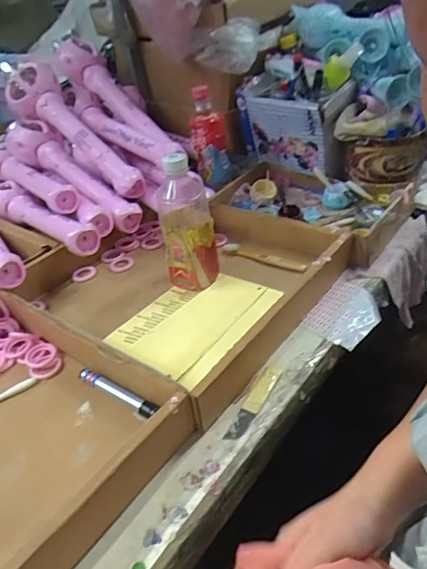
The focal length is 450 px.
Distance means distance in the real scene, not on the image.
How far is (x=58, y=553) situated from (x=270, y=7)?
89.1cm

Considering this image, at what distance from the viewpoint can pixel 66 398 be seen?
507 mm

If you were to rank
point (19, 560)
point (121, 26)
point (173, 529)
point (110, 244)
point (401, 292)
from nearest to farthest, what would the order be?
point (19, 560) → point (173, 529) → point (401, 292) → point (110, 244) → point (121, 26)

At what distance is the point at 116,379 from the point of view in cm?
49.5

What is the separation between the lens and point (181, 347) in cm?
53.8

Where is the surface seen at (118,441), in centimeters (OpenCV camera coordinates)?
(-9.4, 15.6, 44.7)

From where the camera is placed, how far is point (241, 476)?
426 millimetres

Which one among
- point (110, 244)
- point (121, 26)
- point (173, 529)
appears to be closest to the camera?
point (173, 529)

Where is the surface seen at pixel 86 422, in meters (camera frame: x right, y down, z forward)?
(-0.134, 0.146, 0.477)

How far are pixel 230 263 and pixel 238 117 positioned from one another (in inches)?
12.63

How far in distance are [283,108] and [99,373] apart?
542 mm

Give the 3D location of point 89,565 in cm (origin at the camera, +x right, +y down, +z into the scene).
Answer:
(-10.0, 22.7, 36.4)

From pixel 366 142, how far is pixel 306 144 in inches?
3.98

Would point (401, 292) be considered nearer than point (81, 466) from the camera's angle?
No

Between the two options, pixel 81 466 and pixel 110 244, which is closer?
pixel 81 466

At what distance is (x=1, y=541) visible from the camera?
381 millimetres

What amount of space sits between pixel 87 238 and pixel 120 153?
0.865 ft

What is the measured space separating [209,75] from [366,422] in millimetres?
775

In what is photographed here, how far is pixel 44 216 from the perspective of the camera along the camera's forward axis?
2.372 ft

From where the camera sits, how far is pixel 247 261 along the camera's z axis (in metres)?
0.685

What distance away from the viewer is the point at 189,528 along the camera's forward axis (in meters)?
0.381

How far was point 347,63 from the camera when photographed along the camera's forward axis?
0.727m

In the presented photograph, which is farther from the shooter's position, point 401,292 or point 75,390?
point 401,292
